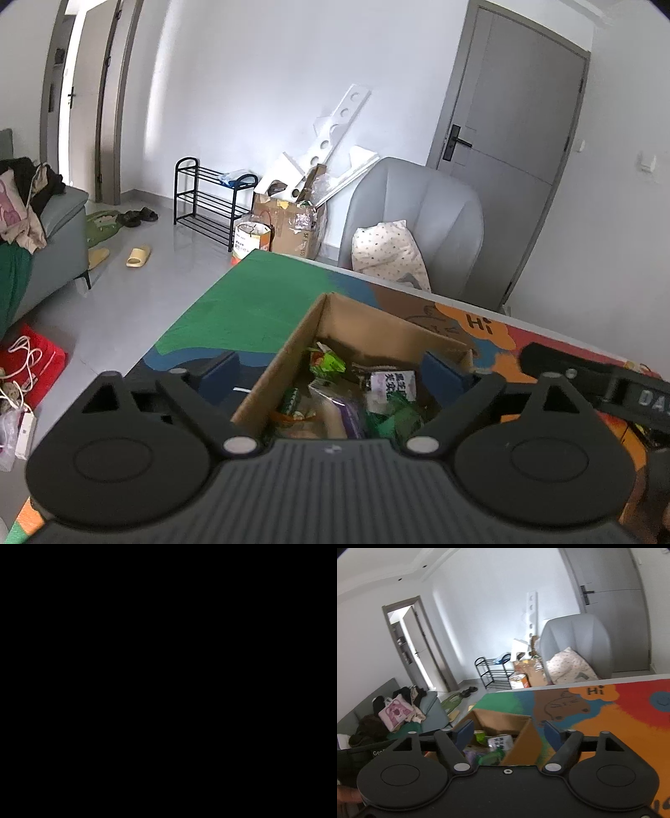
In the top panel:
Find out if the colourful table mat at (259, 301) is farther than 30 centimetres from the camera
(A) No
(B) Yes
B
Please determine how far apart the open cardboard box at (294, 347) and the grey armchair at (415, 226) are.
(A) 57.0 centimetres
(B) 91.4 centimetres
B
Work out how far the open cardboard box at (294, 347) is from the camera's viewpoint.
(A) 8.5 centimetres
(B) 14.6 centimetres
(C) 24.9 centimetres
C
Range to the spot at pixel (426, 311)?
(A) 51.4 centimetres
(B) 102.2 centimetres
A
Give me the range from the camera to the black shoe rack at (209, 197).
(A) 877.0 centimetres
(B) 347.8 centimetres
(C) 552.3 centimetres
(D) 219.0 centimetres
D
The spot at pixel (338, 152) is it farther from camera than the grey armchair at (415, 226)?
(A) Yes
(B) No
A
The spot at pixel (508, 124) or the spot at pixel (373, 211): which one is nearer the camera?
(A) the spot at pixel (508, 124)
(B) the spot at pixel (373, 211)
B
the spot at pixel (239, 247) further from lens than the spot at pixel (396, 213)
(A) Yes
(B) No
A
